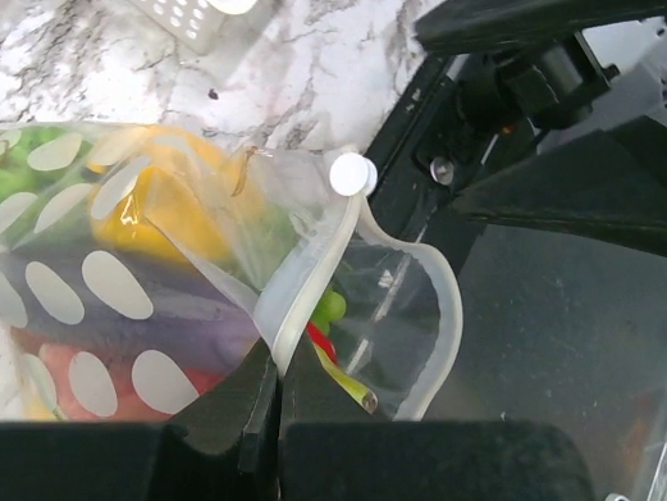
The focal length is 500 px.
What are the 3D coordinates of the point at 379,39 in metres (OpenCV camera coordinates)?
(0.046, -0.211, 0.514)

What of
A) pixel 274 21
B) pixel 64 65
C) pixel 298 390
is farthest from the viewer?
pixel 274 21

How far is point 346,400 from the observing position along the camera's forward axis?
0.088 metres

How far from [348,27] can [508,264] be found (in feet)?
0.975

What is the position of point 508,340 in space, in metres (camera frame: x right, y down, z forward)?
(0.188, 0.096, 0.543)

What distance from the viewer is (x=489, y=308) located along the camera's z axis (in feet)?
1.757

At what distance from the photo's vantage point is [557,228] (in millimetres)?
174

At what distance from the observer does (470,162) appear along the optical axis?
54.1cm

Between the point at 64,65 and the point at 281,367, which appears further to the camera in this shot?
the point at 64,65

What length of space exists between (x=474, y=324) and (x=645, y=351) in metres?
0.286

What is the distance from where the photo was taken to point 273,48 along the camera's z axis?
1.503 ft

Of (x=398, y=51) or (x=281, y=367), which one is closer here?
(x=281, y=367)

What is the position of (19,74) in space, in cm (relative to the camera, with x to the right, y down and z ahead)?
(-23.0, -12.9, 36.0)

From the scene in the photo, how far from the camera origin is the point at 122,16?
40.0cm

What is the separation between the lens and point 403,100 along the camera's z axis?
0.519m

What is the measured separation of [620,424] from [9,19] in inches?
29.14

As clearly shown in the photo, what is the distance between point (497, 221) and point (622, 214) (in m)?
0.039

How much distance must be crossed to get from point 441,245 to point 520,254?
111 millimetres

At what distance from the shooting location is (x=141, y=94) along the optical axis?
399mm

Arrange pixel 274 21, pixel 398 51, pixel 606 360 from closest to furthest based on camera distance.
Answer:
1. pixel 274 21
2. pixel 398 51
3. pixel 606 360

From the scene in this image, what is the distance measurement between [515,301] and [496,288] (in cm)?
3.0

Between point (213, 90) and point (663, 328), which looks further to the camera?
point (663, 328)

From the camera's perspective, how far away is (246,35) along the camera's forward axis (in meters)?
0.448
